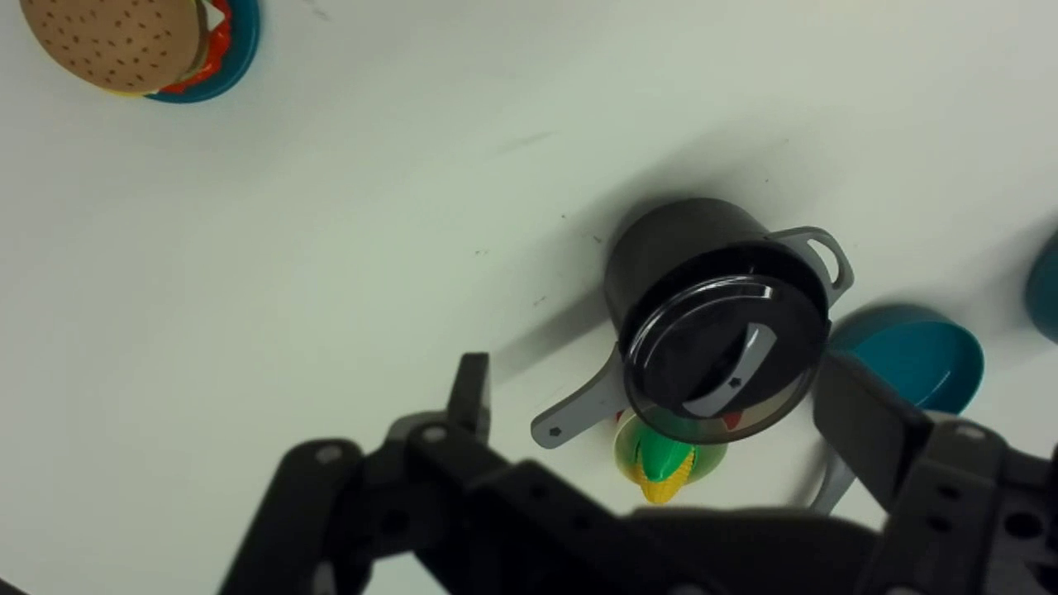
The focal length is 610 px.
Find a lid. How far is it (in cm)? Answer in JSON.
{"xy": [725, 348], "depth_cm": 32.1}
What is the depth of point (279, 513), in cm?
9.4
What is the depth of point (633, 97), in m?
0.35
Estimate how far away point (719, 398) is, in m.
0.33
